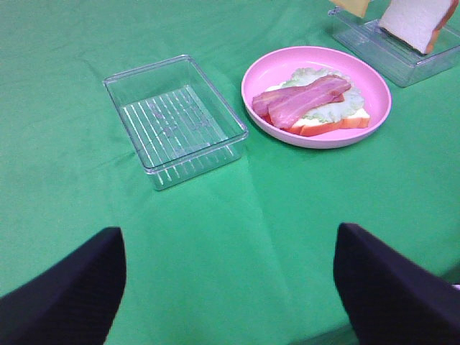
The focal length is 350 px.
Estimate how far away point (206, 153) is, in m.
0.42
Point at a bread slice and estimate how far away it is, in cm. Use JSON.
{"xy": [415, 21], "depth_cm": 61.0}
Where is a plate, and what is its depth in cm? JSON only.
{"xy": [274, 68], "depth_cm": 57.3}
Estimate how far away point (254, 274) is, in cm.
36.5
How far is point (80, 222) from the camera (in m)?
0.41
